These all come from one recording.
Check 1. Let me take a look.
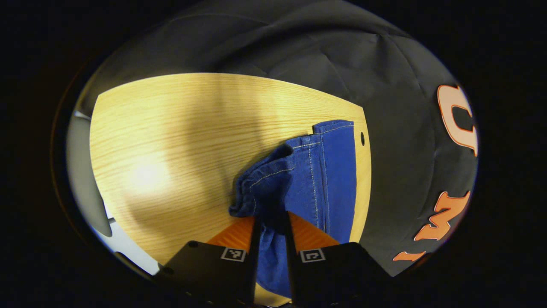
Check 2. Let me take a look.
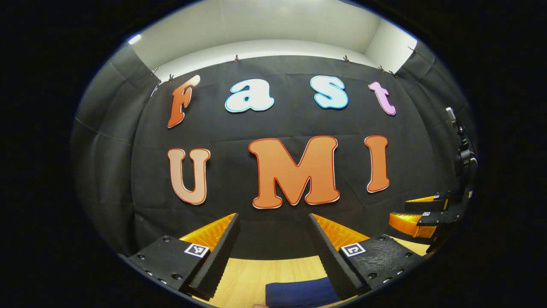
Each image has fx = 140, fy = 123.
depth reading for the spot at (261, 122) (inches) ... 23.5
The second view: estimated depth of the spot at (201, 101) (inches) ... 24.7
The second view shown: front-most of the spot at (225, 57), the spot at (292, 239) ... spot at (292, 239)
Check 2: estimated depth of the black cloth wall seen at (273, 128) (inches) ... 23.0
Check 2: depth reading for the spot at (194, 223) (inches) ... 21.8
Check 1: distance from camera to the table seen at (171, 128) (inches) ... 3.7
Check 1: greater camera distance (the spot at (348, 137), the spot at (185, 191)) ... spot at (348, 137)
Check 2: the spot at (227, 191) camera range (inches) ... 22.0
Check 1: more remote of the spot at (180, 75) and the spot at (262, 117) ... spot at (262, 117)
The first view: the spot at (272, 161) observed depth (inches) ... 5.9
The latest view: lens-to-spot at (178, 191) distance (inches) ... 22.3
